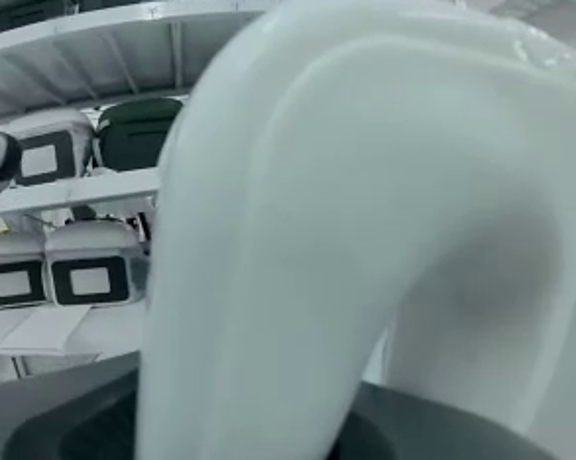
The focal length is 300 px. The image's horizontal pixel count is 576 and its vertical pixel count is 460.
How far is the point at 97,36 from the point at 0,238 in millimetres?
713

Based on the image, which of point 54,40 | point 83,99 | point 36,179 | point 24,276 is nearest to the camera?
point 54,40

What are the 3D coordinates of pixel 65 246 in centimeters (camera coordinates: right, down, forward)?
(-65.4, 6.2, 72.6)

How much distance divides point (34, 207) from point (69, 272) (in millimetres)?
291

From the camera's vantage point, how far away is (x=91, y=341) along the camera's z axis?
0.581 metres

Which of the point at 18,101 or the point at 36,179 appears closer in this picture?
the point at 36,179

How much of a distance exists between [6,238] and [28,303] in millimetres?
232

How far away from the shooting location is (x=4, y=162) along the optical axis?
10.3 centimetres

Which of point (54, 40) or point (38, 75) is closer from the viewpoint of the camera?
point (54, 40)

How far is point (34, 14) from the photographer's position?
1.740 ft

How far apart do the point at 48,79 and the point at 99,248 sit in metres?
0.655

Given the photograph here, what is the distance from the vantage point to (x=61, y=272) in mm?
728

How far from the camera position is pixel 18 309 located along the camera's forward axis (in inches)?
27.67

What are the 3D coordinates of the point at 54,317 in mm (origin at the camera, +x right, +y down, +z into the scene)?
(-640, 265, 657)

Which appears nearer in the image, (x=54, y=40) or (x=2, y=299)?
(x=54, y=40)

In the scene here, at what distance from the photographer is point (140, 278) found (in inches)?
33.44

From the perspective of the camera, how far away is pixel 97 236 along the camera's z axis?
765mm

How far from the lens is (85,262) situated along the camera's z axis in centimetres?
75.3

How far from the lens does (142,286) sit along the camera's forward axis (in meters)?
0.857

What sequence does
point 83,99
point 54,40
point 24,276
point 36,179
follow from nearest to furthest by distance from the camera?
1. point 54,40
2. point 36,179
3. point 24,276
4. point 83,99

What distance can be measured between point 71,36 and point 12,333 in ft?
2.587

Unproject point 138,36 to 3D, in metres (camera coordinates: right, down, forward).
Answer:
(-0.394, -0.544, 0.653)

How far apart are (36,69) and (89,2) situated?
0.288 meters
